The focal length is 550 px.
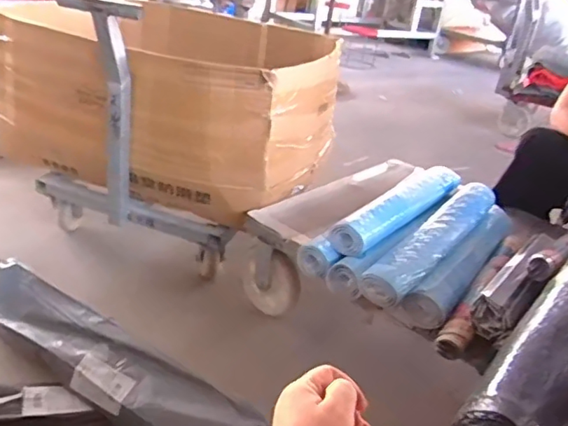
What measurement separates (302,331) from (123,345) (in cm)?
41.9

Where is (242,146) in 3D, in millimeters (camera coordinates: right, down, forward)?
(-104, -167, 1371)

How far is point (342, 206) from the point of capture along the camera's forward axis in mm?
1573

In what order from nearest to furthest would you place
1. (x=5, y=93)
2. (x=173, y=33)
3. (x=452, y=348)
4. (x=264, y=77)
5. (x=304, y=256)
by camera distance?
(x=452, y=348), (x=304, y=256), (x=264, y=77), (x=5, y=93), (x=173, y=33)

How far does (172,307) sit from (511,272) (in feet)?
3.229

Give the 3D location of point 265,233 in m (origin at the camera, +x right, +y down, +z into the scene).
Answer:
(-0.046, 0.051, 1.384)

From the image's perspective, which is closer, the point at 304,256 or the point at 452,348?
the point at 452,348

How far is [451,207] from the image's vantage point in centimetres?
126.7

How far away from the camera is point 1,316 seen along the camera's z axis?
4.127ft

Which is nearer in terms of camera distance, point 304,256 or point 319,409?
point 319,409

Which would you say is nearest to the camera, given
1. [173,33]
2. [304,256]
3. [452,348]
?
[452,348]

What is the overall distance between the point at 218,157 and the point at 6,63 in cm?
73.6

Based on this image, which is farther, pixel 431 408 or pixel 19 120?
pixel 19 120

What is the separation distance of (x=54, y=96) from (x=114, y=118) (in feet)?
0.885

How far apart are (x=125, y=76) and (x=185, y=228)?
0.440 m

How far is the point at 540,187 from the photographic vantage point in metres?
1.738

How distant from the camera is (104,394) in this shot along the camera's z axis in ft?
3.556

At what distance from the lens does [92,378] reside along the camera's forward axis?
3.618 feet

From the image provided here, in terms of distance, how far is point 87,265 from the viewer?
168.6 centimetres

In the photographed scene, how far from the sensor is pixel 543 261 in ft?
3.512

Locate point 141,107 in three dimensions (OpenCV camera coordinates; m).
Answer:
(-0.366, -0.270, 1.385)

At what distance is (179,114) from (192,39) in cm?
102.5

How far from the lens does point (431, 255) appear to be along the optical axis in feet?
3.698
